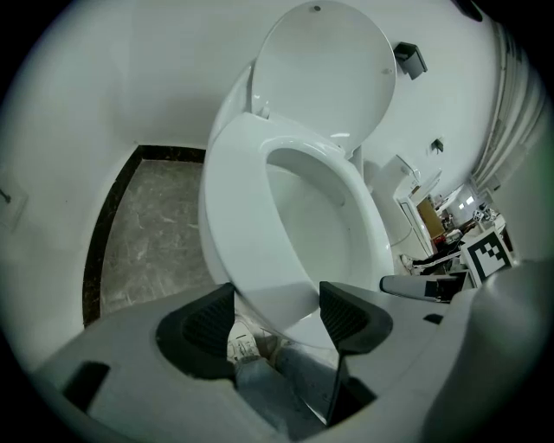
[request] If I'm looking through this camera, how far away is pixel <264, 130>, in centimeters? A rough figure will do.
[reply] 17 cm
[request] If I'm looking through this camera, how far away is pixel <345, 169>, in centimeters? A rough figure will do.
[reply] 30 cm
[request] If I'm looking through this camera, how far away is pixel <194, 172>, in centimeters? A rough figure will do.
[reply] 59 cm
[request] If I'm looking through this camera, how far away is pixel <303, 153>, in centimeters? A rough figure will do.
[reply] 27 cm
